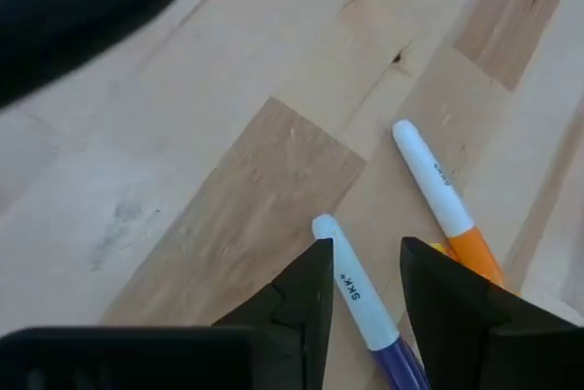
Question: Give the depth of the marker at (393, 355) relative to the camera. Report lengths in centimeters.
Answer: 12.6 cm.

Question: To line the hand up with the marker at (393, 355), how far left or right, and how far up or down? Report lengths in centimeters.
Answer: Right by 1.0 cm; down by 4.1 cm.

